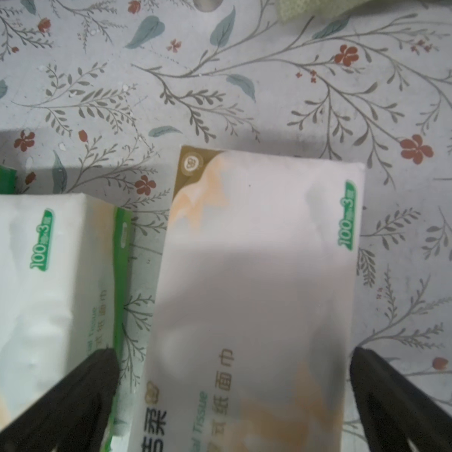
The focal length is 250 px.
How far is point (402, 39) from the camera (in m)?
0.174
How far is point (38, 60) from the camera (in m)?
0.205
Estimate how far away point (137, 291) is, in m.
0.170
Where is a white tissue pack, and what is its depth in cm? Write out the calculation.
Position in the image: (245, 377)
Edges: (156, 298), (351, 318)
Apparent span = √((351 - 156)² + (318 - 298)²) = 196 px
Actual span ≈ 7.8 cm
Distance from the camera = focal length · actual span / apparent span = 250 · 7.8 / 196 = 9.9 cm
